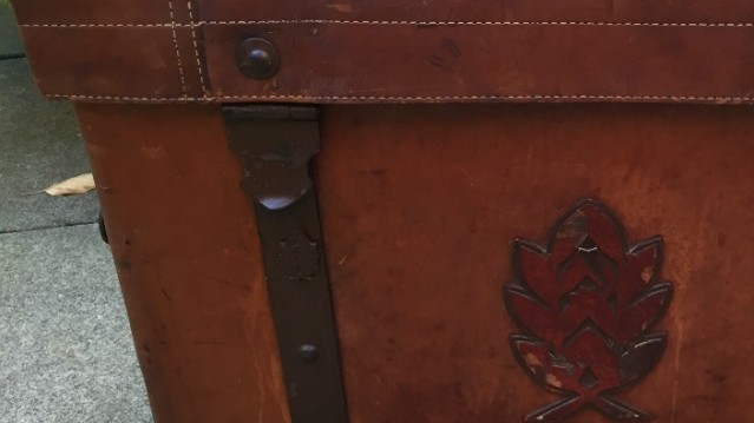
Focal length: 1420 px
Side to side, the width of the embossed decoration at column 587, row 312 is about four inches.
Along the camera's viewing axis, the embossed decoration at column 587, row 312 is thirty-six inches out.
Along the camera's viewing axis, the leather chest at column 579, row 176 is thirty-five inches out.
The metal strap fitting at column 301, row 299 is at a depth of thirty-six inches.
